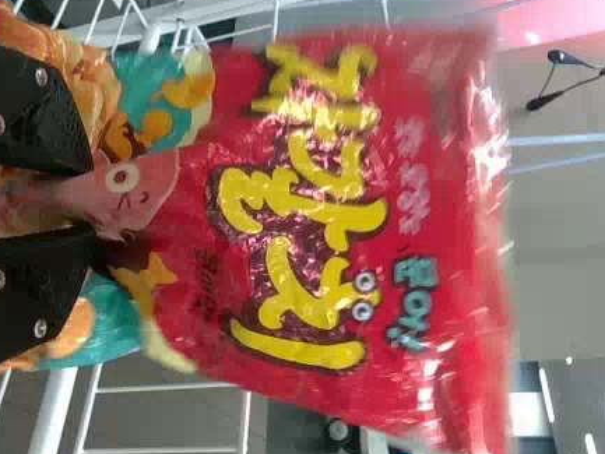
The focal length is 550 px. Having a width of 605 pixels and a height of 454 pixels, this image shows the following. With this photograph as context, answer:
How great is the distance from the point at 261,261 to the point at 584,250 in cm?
127.1

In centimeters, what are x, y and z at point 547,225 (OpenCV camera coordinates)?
(57.0, -0.4, 130.7)

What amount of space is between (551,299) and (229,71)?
1472 millimetres

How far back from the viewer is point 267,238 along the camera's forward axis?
17.3 cm

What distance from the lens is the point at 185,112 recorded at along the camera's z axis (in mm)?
200

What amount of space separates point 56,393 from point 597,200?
4.329ft

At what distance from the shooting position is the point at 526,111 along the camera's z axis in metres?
1.473

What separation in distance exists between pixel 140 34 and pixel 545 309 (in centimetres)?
142.6

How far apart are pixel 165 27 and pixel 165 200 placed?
0.276 meters

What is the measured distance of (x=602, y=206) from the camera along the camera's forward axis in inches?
50.64

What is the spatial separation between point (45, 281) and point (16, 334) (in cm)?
1.6

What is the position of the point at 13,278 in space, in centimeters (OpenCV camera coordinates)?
(-7.2, 1.3, 13.5)

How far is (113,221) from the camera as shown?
0.565ft

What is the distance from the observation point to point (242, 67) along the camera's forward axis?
7.99 inches

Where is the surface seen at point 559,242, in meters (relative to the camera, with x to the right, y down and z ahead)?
(0.586, 0.034, 1.282)

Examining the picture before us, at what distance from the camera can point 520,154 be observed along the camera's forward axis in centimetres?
141.8

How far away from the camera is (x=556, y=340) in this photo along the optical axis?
1.730m

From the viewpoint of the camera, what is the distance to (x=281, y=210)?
0.175 metres
